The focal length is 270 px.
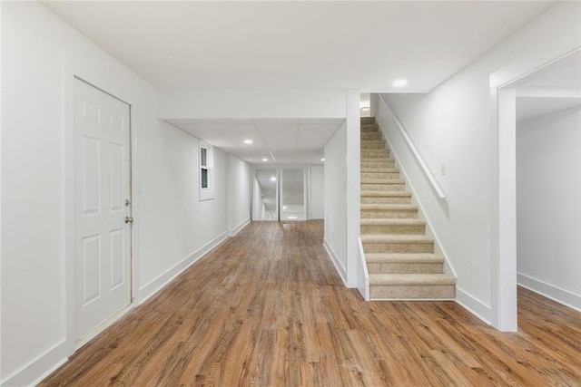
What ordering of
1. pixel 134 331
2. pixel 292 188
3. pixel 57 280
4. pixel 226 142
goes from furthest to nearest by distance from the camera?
pixel 292 188 → pixel 226 142 → pixel 134 331 → pixel 57 280

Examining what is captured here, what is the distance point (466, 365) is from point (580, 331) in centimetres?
132

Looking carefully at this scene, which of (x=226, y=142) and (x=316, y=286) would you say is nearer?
(x=316, y=286)

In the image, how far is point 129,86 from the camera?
2.71 metres

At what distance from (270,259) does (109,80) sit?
11.0ft

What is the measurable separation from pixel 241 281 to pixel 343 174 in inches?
77.7

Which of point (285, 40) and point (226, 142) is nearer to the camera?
point (285, 40)

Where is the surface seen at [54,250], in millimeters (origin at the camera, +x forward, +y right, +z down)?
(1846, -1618, 391)

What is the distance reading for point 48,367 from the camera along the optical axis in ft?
5.85

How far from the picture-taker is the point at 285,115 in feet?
10.9

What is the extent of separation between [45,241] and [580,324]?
4.35m

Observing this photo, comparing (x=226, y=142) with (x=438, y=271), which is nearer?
(x=438, y=271)

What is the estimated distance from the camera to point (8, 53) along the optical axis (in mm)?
1553

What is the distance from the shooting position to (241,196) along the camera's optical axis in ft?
27.6

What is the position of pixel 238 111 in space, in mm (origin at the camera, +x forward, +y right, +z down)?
(3311, -641, -1003)

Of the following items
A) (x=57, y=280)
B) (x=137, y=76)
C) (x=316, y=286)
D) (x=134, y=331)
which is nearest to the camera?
(x=57, y=280)

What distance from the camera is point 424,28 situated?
2.01 m

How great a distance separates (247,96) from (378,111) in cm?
373

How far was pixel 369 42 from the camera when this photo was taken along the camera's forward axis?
2203 millimetres

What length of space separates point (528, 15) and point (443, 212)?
6.48ft

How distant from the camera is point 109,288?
2459 mm

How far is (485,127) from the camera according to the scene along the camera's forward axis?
2461 mm

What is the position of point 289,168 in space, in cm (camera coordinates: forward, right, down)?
(1012, -5, -95)
